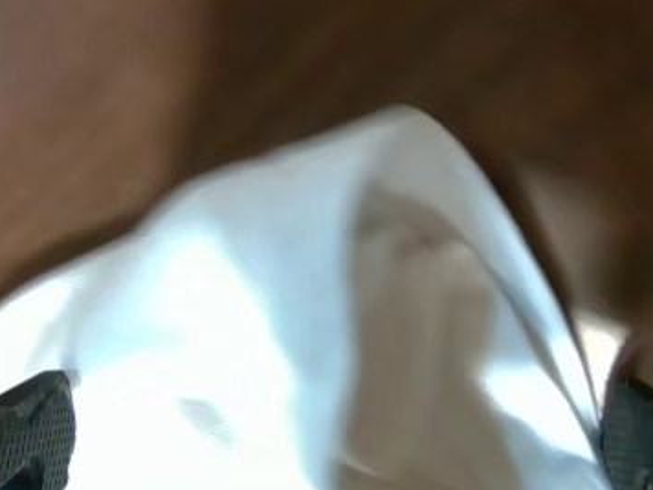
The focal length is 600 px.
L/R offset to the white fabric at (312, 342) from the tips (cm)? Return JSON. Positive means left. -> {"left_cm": 0.5}
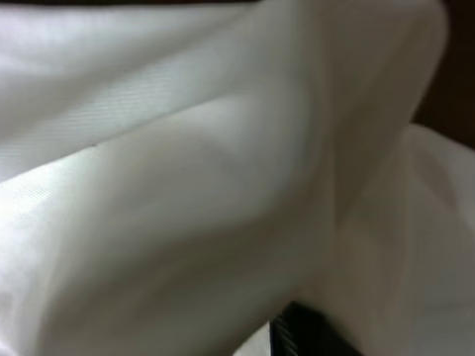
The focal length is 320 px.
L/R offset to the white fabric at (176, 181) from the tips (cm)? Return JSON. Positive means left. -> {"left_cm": 2.1}
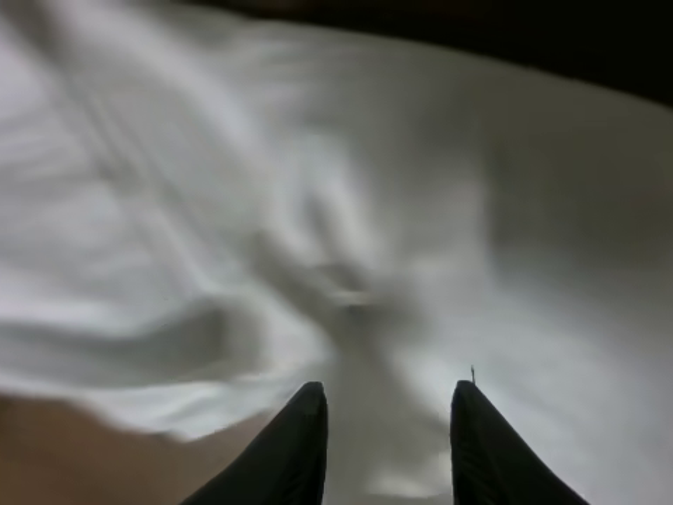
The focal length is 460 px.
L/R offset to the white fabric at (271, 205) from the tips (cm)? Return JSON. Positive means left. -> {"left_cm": 3.7}
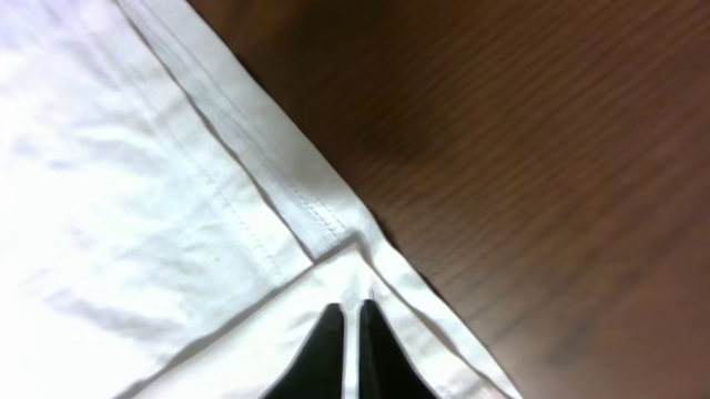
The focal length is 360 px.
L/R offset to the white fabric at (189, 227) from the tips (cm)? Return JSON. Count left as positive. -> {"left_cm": 7.0}
